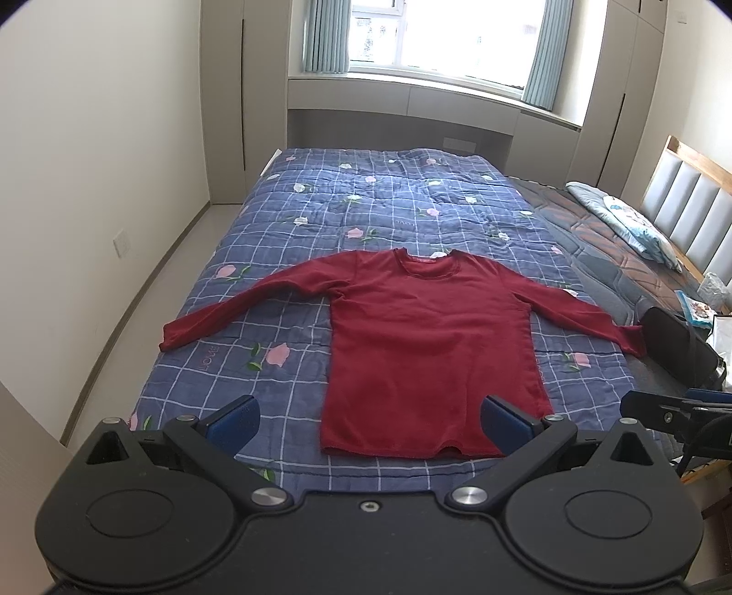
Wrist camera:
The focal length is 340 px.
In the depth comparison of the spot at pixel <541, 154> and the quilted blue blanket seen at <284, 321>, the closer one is the quilted blue blanket seen at <284, 321>.
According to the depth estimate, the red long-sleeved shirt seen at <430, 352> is 2.0 feet from the camera.
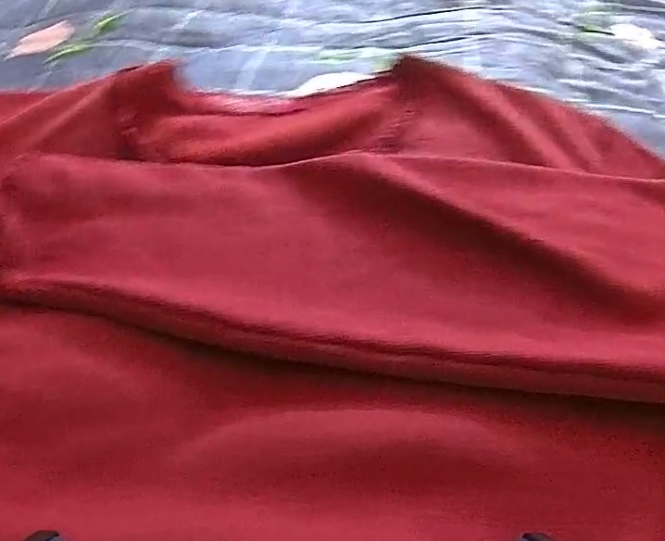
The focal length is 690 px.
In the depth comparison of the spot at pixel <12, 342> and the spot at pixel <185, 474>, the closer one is the spot at pixel <185, 474>.
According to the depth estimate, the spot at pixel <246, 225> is 0.9 feet from the camera.
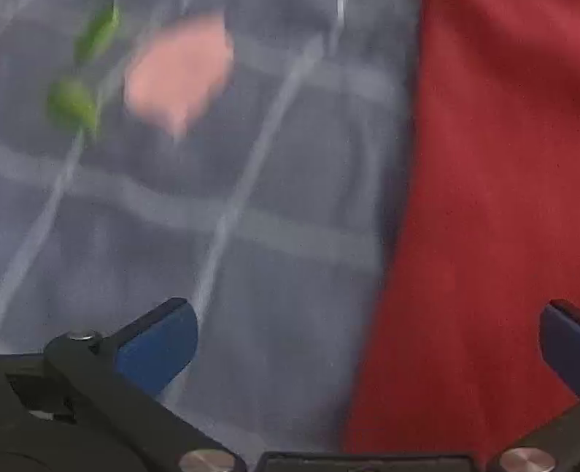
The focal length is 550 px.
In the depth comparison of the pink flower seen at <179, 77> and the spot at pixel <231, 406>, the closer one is the spot at pixel <231, 406>.
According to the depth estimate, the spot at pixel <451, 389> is 0.5 feet from the camera.
